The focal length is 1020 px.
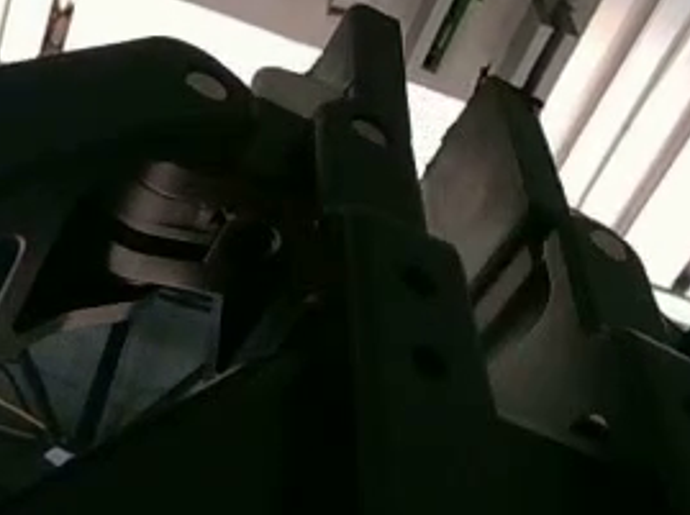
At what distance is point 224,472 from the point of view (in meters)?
0.077

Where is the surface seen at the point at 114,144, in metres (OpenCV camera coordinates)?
(-0.023, -0.011, 0.100)

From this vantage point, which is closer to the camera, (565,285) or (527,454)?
(527,454)

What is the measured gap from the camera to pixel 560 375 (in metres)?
0.110

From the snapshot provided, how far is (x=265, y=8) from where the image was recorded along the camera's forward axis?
0.359 meters

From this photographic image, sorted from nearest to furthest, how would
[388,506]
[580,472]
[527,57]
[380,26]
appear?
[388,506]
[580,472]
[380,26]
[527,57]

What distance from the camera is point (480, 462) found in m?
0.079

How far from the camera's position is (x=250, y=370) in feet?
0.289

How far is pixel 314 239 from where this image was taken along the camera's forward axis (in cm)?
10.2

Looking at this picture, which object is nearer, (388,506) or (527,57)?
(388,506)

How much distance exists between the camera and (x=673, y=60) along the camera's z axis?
374 mm

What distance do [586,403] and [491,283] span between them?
3.3 centimetres

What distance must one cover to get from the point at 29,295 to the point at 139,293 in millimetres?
14

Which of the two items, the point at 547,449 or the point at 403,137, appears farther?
the point at 403,137

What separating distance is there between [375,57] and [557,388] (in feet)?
0.176

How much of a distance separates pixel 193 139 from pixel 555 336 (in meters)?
0.045

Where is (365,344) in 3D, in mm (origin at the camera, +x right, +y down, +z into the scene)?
(2, 7, 85)

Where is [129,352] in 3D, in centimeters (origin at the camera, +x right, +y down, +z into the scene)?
(-32.6, 14.1, 157.1)

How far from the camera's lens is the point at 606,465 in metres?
0.094

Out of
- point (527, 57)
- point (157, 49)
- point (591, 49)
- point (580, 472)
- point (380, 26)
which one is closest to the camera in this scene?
point (580, 472)

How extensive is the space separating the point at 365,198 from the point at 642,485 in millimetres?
40

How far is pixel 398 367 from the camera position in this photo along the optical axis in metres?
0.084

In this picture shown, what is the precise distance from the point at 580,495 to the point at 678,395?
1.4 cm
